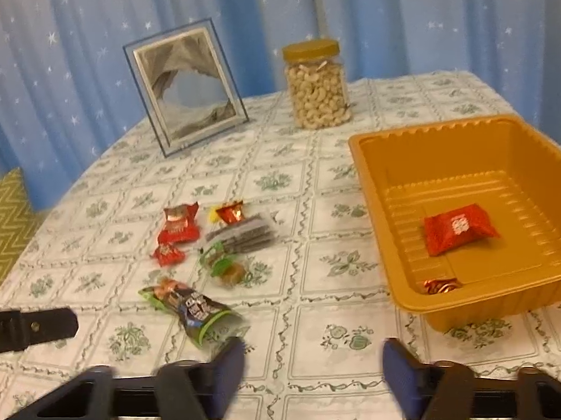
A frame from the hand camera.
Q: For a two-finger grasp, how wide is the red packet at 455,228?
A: 3.4 centimeters
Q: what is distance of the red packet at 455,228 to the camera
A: The camera is 34.0 centimeters from the red packet at 455,228.
